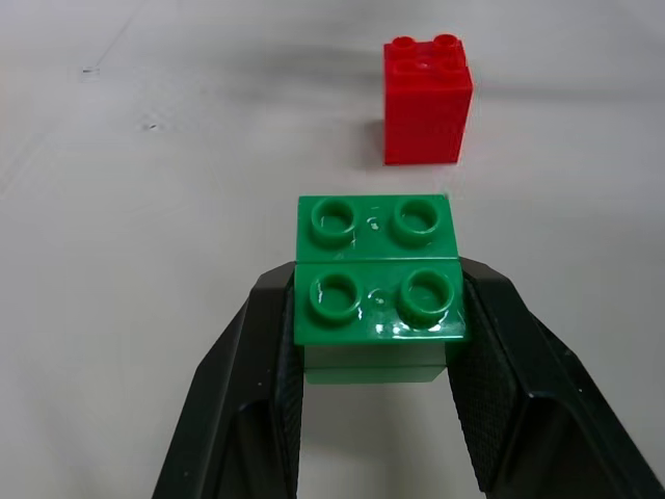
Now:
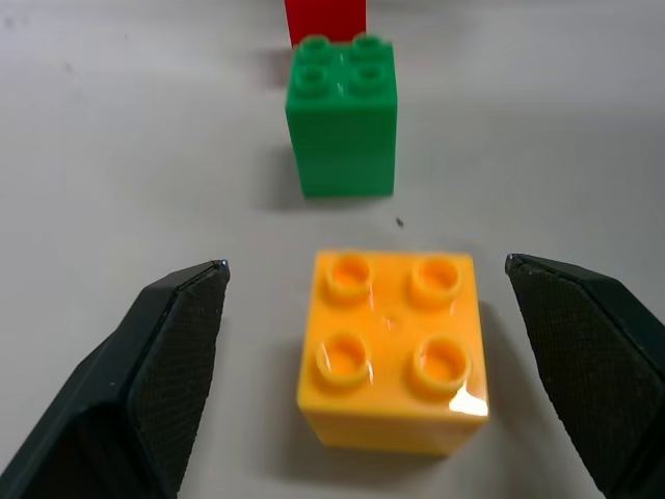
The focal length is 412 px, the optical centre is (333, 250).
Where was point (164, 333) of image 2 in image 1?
on the gripper
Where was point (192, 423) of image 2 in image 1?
on the gripper
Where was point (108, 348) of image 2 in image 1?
on the gripper
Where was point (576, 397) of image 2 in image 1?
on the gripper
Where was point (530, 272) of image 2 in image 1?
on the gripper
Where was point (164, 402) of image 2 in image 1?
on the gripper
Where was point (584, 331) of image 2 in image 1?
on the gripper
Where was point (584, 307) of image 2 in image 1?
on the gripper
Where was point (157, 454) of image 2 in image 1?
on the gripper
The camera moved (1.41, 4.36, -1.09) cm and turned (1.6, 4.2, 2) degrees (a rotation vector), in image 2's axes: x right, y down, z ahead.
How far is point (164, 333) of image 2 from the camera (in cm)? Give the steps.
In image 1: it moves with the camera, so can't triangulate
Estimated depth: about 6.5 cm
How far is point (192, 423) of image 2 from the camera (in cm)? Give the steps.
In image 1: it moves with the camera, so can't triangulate
Estimated depth: about 7.5 cm
